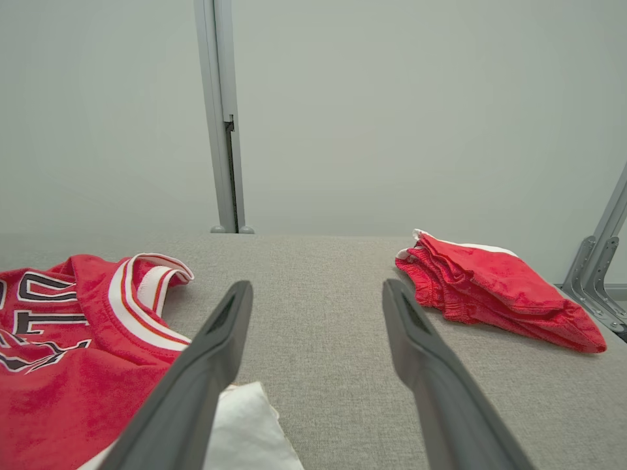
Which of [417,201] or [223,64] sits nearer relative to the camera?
[223,64]

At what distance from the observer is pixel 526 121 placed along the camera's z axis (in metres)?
0.741

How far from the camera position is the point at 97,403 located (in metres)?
0.188

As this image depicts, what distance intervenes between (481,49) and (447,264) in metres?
0.598

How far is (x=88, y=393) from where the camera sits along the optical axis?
0.632 feet

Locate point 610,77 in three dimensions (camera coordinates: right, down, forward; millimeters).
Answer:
(669, -355, 705)

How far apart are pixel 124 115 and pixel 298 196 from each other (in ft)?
1.383

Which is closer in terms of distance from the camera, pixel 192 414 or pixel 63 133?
pixel 192 414

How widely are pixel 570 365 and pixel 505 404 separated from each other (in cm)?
9.0

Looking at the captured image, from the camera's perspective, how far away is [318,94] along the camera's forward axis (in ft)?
2.290

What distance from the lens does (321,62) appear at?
26.43 inches

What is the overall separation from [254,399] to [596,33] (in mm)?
959

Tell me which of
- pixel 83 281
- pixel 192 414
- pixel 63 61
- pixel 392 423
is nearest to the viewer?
pixel 192 414

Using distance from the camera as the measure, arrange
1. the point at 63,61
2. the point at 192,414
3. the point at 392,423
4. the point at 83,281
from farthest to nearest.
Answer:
the point at 63,61 → the point at 83,281 → the point at 392,423 → the point at 192,414

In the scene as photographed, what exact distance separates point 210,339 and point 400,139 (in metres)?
0.745

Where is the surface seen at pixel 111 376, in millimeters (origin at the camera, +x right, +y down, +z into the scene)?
(-124, 87, 195)

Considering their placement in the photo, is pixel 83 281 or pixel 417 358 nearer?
pixel 417 358

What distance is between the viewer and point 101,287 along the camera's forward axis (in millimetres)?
258

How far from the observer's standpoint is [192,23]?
627 millimetres

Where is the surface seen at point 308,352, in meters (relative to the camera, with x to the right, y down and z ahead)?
(-0.004, 0.095, 0.263)

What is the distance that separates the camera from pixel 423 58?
26.65 inches

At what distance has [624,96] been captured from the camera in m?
0.723

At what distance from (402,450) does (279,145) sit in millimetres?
653
